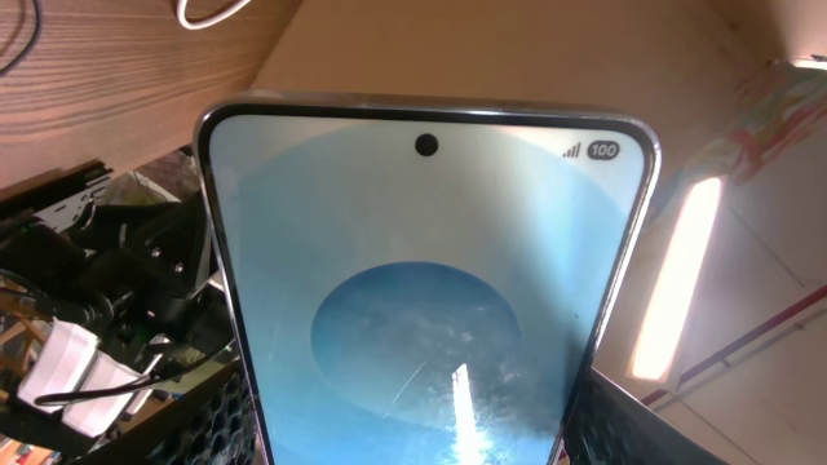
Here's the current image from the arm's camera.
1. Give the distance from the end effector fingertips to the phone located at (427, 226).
roughly 4.2 cm
